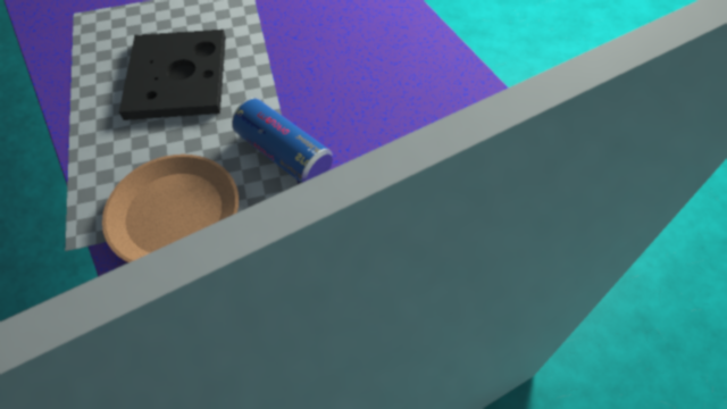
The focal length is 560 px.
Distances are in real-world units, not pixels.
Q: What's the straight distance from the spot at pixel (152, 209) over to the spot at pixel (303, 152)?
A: About 7.8 inches.
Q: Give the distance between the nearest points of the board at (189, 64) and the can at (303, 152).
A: About 1.9 inches.
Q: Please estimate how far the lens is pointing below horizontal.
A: About 58 degrees.
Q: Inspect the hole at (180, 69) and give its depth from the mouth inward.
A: About 0.4 inches.
